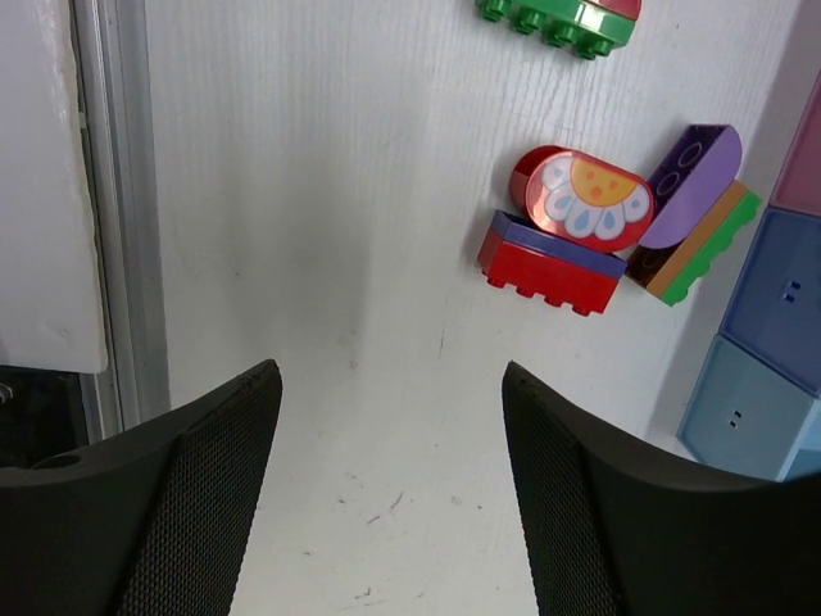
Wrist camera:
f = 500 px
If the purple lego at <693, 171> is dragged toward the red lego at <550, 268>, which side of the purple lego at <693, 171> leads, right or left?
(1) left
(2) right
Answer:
(1) left
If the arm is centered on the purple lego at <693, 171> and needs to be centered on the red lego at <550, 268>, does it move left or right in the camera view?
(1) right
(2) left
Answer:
(2) left
